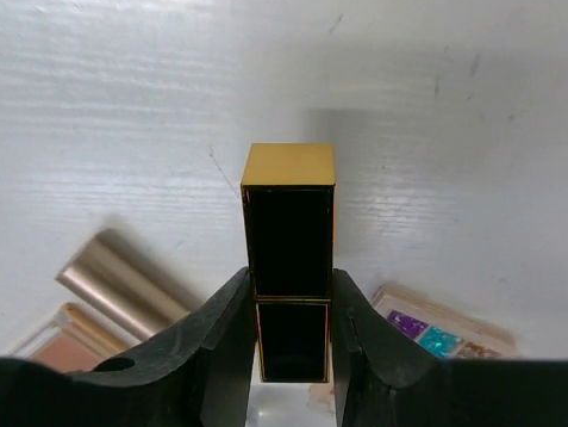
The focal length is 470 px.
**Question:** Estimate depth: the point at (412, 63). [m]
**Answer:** 0.149 m.

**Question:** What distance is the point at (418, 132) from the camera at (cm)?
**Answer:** 16.0 cm.

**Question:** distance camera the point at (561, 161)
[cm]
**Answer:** 16.2 cm.

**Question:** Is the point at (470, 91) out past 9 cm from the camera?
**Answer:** Yes.

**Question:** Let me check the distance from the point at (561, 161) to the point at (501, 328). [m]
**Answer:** 0.079 m.

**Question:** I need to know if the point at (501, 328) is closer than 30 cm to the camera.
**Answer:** Yes.

